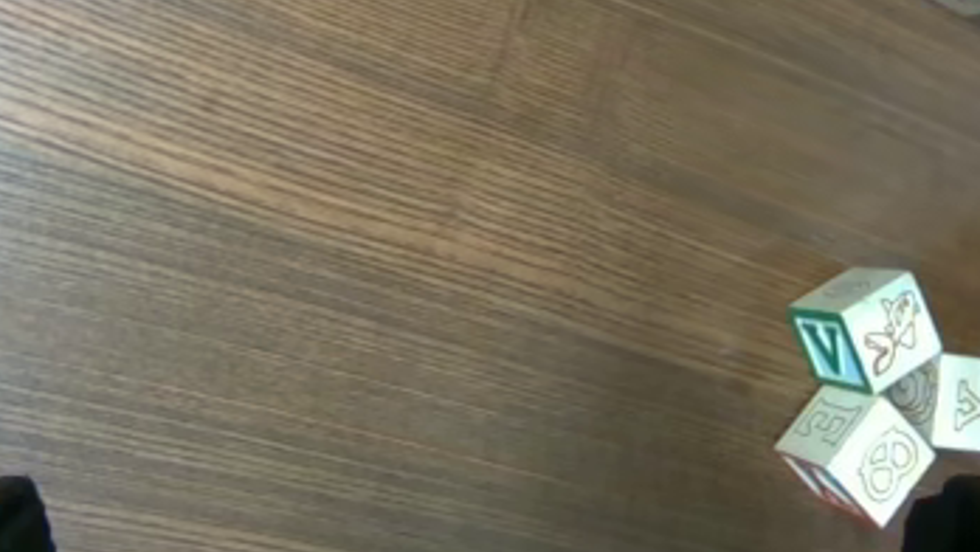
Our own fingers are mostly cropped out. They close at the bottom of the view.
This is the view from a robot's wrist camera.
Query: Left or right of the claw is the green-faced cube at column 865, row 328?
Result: right
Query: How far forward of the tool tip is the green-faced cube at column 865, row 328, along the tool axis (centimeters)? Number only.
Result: 17
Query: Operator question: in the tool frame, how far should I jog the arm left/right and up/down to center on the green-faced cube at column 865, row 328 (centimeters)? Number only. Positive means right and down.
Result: (12, 9)
